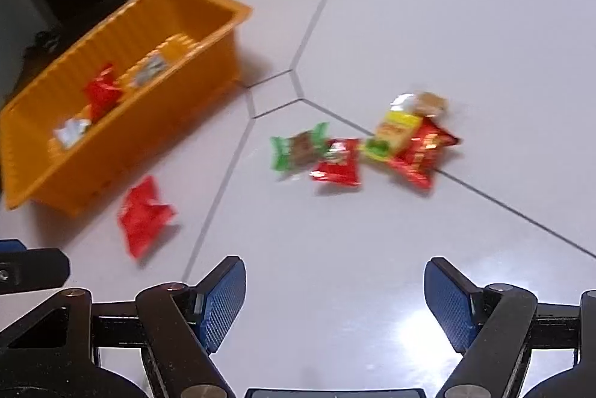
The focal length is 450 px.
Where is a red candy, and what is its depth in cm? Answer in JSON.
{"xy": [341, 161], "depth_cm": 30.6}
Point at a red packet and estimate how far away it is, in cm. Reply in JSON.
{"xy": [143, 218], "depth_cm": 31.3}
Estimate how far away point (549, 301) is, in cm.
22.3
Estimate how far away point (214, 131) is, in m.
0.390
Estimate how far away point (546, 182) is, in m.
0.270
